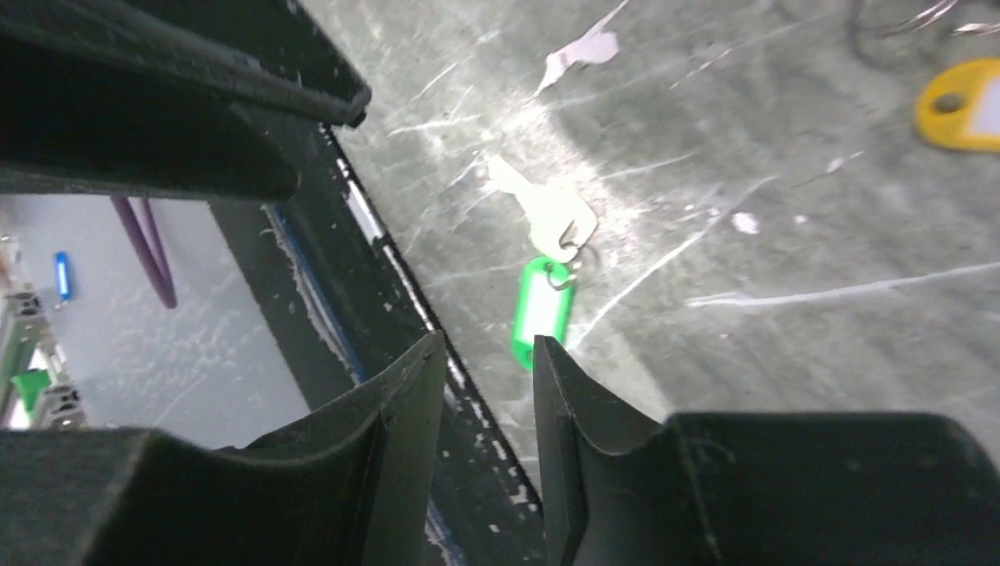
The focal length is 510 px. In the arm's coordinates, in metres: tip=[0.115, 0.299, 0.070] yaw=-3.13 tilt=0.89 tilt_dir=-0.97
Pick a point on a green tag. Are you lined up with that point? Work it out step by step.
Green tag: at (543, 303)
Spot straight below the gripper: (584, 307)
Error right in the image ~ -0.017 m
Error up in the image ~ 0.000 m
Image right, in the arm's axes = (cos(yaw), sin(yaw)) = (cos(-3.13), sin(-3.13)) = (-1.000, -0.012)
Image up, in the arm's axes = (-sin(yaw), cos(yaw)) = (0.012, -1.000)
Move = error right * image right + error up * image up = -0.017 * (-1.000, -0.012) + 0.000 * (0.012, -1.000) = (0.017, 0.000) m
New position = tip + move = (0.115, 0.299) + (0.017, 0.000) = (0.132, 0.299) m
Length of the move = sqrt(0.017**2 + 0.000**2) = 0.017 m
Lined up (within 0.02 m)? 0.017 < 0.02, so yes
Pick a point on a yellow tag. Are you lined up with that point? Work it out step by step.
Yellow tag: at (960, 99)
Spot straight below the gripper: (584, 307)
Error right in the image ~ 0.104 m
Error up in the image ~ 0.066 m
Image right, in the arm's axes = (cos(yaw), sin(yaw)) = (cos(-3.13), sin(-3.13)) = (-1.000, -0.012)
Image up, in the arm's axes = (-sin(yaw), cos(yaw)) = (0.012, -1.000)
Move = error right * image right + error up * image up = 0.104 * (-1.000, -0.012) + 0.066 * (0.012, -1.000) = (-0.103, -0.067) m
New position = tip + move = (0.115, 0.299) + (-0.103, -0.067) = (0.012, 0.232) m
Length of the move = sqrt((-0.103)**2 + (-0.067)**2) = 0.123 m
Lined up (within 0.02 m)? 0.123 >= 0.02, so no
